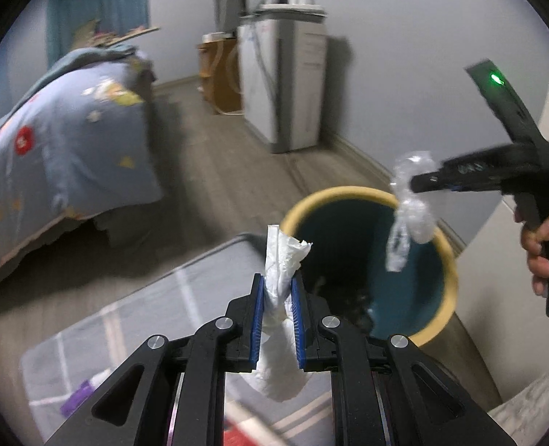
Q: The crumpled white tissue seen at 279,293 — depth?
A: ~113 millimeters
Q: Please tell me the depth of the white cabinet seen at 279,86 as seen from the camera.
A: ~705 millimeters
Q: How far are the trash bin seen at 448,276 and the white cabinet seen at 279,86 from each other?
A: ~773 millimeters
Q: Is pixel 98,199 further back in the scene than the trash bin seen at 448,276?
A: yep
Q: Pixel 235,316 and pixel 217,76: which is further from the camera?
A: pixel 217,76
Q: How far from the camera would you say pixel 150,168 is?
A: ~454 millimeters
